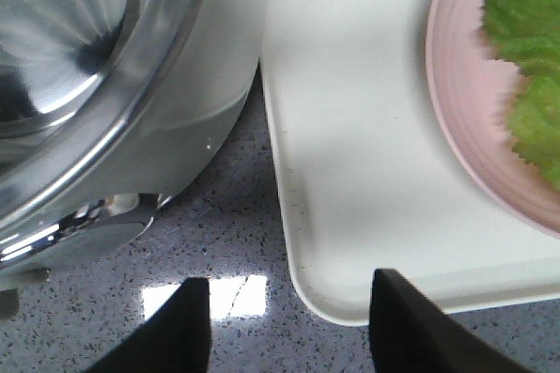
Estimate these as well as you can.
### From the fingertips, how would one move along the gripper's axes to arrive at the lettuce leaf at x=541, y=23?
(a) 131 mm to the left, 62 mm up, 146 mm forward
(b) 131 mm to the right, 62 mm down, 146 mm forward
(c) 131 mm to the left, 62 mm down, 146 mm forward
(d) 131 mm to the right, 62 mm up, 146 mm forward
(d)

